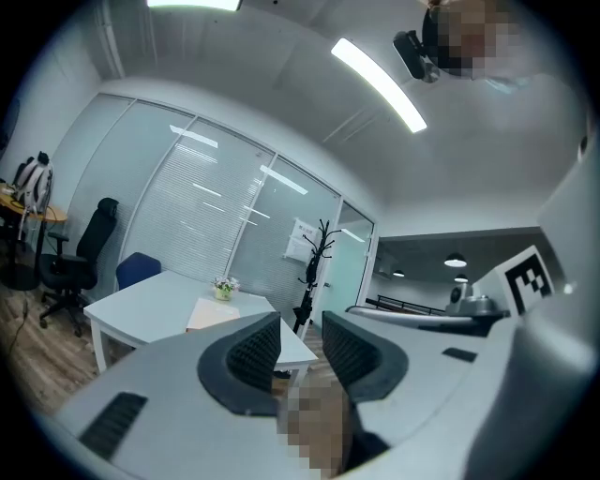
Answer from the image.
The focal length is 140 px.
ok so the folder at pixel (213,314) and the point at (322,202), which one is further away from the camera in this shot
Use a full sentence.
Of the folder at pixel (213,314) and the point at (322,202), the one farther from the camera is the point at (322,202).
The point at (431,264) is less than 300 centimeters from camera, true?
No.
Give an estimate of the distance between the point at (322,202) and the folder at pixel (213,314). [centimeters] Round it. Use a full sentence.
From the point at (322,202) to the folder at pixel (213,314) it is 165 centimeters.
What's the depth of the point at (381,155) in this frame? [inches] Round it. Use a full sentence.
The point at (381,155) has a depth from the camera of 86 inches.
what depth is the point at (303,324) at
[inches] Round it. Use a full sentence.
Along the camera's viewing axis, the point at (303,324) is 48 inches out.
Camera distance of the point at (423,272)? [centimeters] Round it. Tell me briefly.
The depth of the point at (423,272) is 459 centimeters.
